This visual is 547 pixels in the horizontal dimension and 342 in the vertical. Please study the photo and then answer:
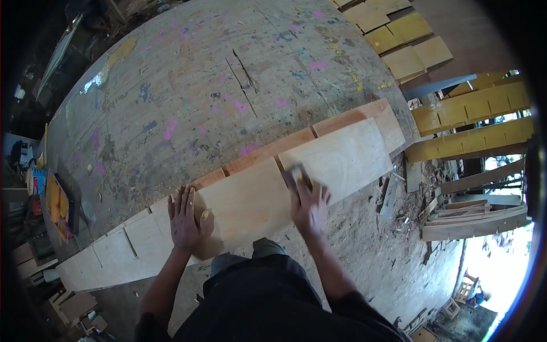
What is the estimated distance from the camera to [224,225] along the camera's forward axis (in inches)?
18.57

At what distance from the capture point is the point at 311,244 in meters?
0.420

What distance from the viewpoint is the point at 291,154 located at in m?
0.488

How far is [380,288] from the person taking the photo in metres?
1.466

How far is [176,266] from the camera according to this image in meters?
0.375

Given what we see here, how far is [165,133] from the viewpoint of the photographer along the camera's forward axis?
19.31 inches

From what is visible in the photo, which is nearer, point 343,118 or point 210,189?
point 210,189

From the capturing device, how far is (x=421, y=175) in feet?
4.802

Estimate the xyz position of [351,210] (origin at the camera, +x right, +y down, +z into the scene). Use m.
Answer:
(0.708, 0.287, 1.421)

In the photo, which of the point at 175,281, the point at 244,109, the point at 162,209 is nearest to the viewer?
the point at 175,281

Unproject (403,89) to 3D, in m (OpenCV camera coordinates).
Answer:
(1.061, -0.711, 0.968)

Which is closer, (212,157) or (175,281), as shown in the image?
(175,281)

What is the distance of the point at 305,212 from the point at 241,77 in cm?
47.7

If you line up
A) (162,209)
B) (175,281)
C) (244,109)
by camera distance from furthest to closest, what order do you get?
(244,109) → (162,209) → (175,281)

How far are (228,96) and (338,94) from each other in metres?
0.387

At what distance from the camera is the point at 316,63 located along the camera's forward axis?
548 mm

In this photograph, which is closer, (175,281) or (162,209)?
(175,281)

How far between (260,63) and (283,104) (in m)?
0.186

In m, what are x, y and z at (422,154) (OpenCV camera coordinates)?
(1.694, -0.265, 1.401)

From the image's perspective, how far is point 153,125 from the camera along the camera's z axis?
1.594 feet

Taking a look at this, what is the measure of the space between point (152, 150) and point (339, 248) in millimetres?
1560

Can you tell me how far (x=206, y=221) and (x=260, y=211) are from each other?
0.513 ft

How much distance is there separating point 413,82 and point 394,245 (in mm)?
1650
